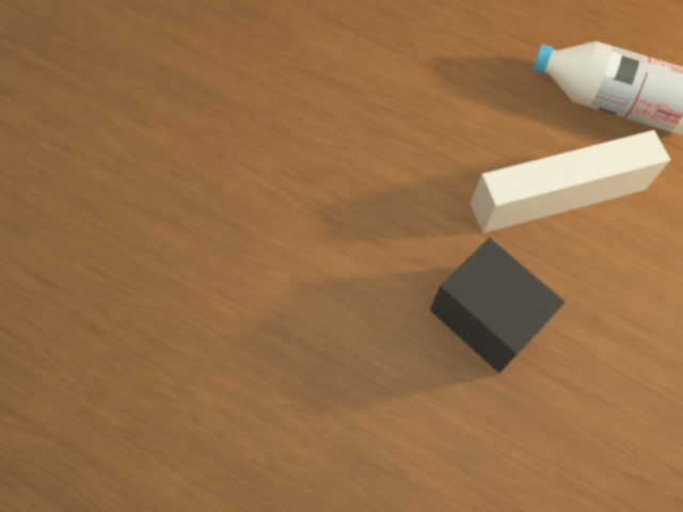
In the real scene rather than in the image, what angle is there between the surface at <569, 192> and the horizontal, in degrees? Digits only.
90
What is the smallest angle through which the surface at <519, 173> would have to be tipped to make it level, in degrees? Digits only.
0
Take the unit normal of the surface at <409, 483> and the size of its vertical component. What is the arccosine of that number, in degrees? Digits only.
0
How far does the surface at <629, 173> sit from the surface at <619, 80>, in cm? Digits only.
11.2
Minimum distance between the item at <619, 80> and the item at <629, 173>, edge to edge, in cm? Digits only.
3.8
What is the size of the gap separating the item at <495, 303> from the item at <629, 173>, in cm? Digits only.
3.8
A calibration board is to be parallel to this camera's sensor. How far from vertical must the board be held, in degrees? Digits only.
66
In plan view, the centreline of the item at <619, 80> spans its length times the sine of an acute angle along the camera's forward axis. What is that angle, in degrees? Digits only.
20
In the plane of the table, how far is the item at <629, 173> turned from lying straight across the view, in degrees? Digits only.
17
